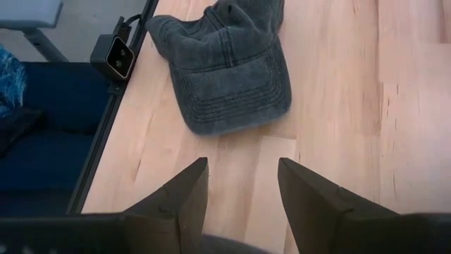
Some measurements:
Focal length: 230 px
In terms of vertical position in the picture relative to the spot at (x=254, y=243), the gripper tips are further up.
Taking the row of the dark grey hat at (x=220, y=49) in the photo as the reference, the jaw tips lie below it.
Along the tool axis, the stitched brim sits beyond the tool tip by 15cm.
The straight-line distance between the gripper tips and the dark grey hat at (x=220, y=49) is 18cm.
